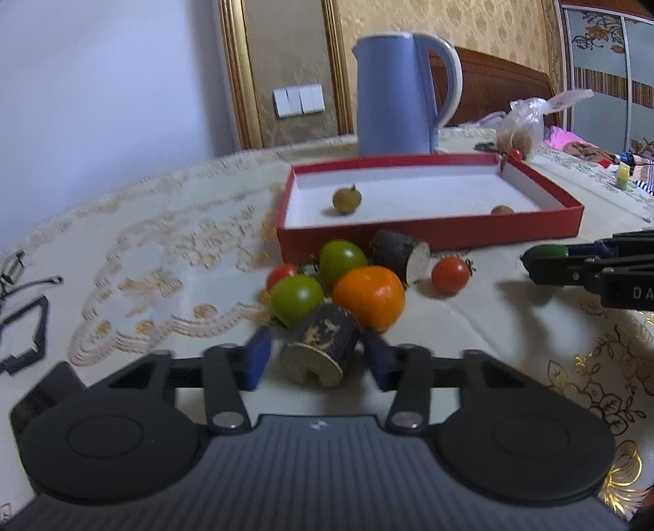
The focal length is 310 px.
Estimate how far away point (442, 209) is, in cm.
31.6
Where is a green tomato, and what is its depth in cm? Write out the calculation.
Location: (296, 295)
Edge pixels: (273, 315), (315, 279)
Apparent span = √((315 - 273)² + (315 - 279)²) = 55 px
Actual span ≈ 3.5 cm
Depth = focal length · actual span / apparent span = 310 · 3.5 / 55 = 19.7 cm
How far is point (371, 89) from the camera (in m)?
0.451
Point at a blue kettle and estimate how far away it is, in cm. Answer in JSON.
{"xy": [398, 117], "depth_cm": 45.3}
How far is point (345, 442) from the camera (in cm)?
5.5
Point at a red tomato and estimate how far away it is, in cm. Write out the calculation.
Location: (287, 270)
Edge pixels: (265, 283), (295, 265)
Apparent span = √((295 - 265)² + (283 - 265)²) = 35 px
Actual span ≈ 2.5 cm
Depth = focal length · actual span / apparent span = 310 · 2.5 / 35 = 22.1 cm
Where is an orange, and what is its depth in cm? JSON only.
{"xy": [371, 292], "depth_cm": 17.2}
